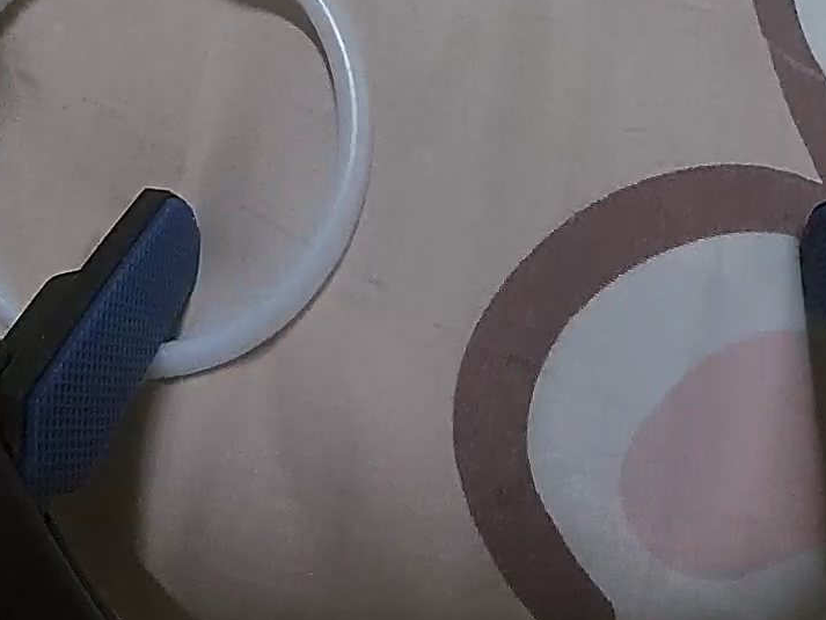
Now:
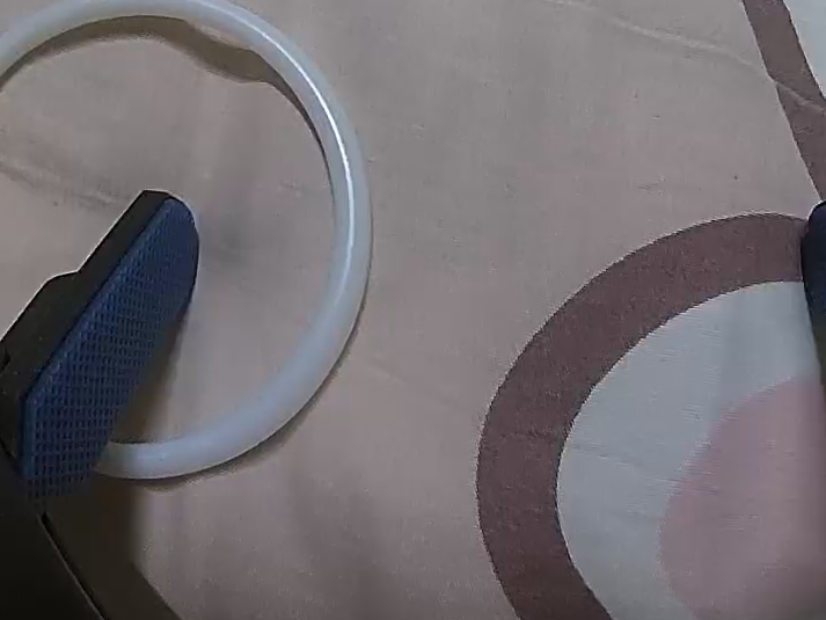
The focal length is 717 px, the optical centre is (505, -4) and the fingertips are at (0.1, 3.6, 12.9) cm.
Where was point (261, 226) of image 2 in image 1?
[264, 147]
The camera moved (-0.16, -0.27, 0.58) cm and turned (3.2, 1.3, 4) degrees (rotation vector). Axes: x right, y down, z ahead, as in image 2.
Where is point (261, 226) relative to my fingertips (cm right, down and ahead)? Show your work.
In image 1: (264, 147)
Lens distortion: too large to triangulate
Depth by eye ~ 9.9 cm
Right of the camera ~ -3.7 cm
Down from the camera ~ 3.5 cm
Offset = (right, down, depth) - fingertips = (-3.7, 3.5, 9.9) - (0.1, 3.6, 12.9) = (-3.8, -0.1, -3.0) cm
Between the fingers? maybe
